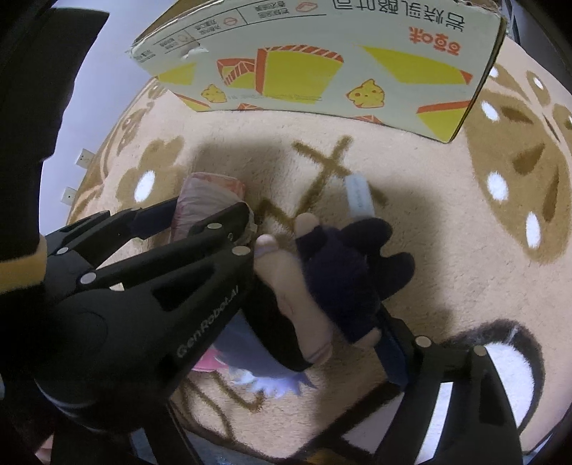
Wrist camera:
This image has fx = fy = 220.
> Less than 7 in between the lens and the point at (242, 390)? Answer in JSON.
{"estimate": true}
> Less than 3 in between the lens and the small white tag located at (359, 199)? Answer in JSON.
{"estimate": false}
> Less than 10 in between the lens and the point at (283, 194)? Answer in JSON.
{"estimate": true}
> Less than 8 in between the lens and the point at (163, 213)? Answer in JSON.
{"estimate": true}
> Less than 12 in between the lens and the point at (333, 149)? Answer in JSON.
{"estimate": true}
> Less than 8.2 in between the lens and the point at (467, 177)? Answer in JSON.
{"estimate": true}
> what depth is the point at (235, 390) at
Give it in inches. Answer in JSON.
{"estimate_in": 4.8}
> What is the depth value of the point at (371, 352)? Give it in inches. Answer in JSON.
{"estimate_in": 4.0}
